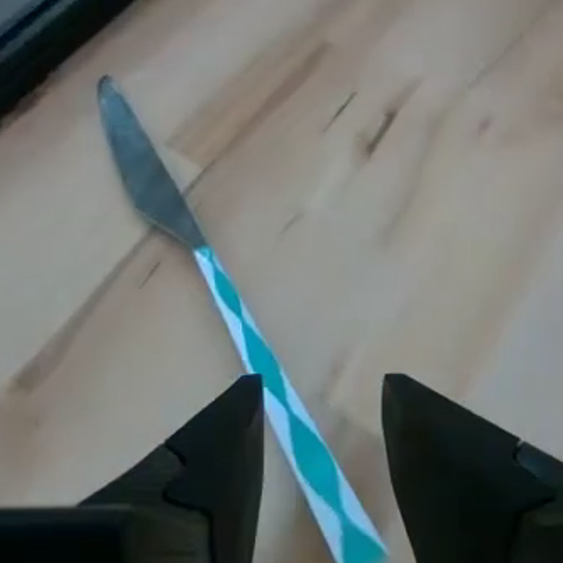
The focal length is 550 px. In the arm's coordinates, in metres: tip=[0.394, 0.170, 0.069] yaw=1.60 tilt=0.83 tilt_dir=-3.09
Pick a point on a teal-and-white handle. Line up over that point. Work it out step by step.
Teal-and-white handle: pixel (349, 533)
Where the gripper would land: (314, 463)
Gap right in the image ≈ 0.008 m
Gap up in the image ≈ -0.020 m
Image right, in the arm's axes = (cos(yaw), sin(yaw)) = (cos(1.60), sin(1.60)) = (-0.029, 1.000)
Image up, in the arm's axes = (-sin(yaw), cos(yaw)) = (-1.000, -0.029)
Move = gap right × image right + gap up × image up = 0.008 × (-0.029, 1.000) + (-0.020) × (-1.000, -0.029) = (0.020, 0.009) m
New position = tip + move = (0.394, 0.170) + (0.020, 0.009) = (0.414, 0.179) m
Distance to move = √(0.020² + 0.009²) = 0.022 m
Lined up already (within 0.02 m)? 0.022 ≥ 0.02, so no
